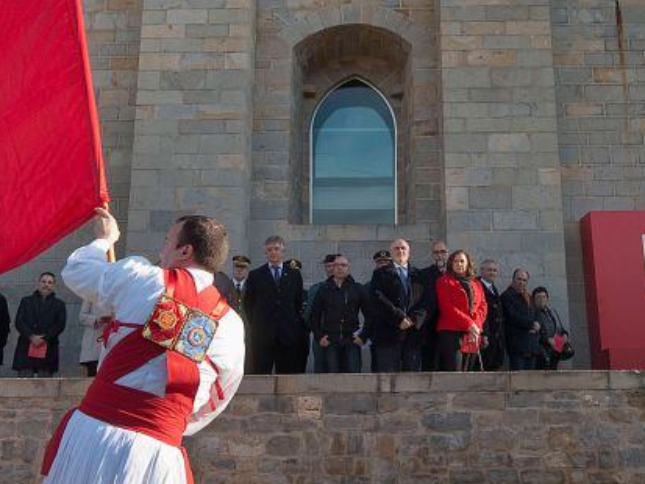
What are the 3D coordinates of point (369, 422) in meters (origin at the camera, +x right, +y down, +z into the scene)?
(0.40, 1.58, 6.96)

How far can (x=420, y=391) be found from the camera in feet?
23.0

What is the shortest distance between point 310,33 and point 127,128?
10.7 ft

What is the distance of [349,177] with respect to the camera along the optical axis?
13517 mm

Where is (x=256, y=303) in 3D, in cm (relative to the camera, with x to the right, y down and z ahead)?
(-72, 69, 882)

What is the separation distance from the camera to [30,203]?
3670 millimetres

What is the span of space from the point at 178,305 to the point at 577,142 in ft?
36.2

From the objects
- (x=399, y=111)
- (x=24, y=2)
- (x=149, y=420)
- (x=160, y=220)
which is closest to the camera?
(x=149, y=420)

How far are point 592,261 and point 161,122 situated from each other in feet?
21.3

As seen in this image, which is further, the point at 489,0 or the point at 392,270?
the point at 489,0

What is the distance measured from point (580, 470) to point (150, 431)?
5.17m

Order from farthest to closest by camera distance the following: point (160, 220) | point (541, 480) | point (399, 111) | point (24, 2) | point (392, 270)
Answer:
1. point (399, 111)
2. point (160, 220)
3. point (392, 270)
4. point (541, 480)
5. point (24, 2)

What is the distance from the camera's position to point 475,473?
685 cm

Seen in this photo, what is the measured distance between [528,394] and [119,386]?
4991 mm

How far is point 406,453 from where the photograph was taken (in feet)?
22.6

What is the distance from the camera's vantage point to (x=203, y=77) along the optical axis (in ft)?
40.3

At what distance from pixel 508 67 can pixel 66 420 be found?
1071 centimetres

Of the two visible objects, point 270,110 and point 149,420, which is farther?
point 270,110

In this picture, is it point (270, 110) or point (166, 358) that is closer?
point (166, 358)

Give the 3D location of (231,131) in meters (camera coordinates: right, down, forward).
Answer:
(-1.34, -1.60, 12.02)

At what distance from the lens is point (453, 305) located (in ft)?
26.4

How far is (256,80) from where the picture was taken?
12979 millimetres

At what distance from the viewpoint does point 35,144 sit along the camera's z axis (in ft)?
12.4
